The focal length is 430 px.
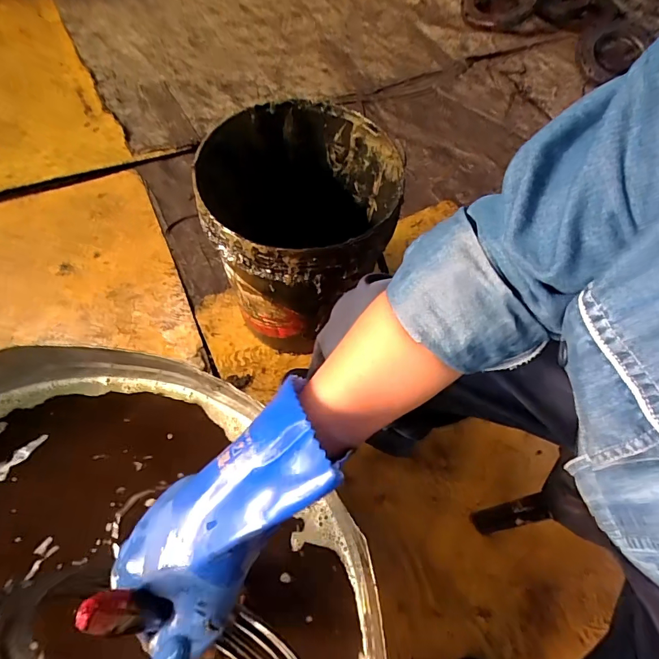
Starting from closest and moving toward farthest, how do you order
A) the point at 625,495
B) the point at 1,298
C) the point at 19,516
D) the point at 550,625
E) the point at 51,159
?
the point at 625,495 → the point at 19,516 → the point at 550,625 → the point at 1,298 → the point at 51,159

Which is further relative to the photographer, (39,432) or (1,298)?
(1,298)

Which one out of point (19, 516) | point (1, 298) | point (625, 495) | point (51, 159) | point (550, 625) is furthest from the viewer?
point (51, 159)

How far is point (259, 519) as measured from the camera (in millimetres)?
248

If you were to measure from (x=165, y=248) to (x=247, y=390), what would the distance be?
37.4cm

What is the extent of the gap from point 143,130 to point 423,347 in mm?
1068

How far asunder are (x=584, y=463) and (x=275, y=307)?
46.1 cm

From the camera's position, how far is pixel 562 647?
2.075ft

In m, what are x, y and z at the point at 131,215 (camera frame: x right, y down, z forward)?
(-0.449, -0.258, 0.972)

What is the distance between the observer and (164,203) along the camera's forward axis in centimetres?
100.1

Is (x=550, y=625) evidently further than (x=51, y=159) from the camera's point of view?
No

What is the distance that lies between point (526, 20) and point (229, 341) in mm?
1228

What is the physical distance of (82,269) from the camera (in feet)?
2.986

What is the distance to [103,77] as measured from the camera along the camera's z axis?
1.188m

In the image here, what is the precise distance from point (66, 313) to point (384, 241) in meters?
0.670

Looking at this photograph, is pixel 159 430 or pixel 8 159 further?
pixel 8 159

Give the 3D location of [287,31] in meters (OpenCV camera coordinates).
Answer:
(-0.103, -0.743, 1.069)

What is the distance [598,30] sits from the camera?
129.1cm

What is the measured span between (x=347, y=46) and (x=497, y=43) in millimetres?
411

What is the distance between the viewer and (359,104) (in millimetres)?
1007

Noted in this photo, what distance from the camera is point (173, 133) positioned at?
104.7 centimetres

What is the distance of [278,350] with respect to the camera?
2.681 feet

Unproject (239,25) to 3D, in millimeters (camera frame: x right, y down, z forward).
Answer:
(-240, -810, 1144)
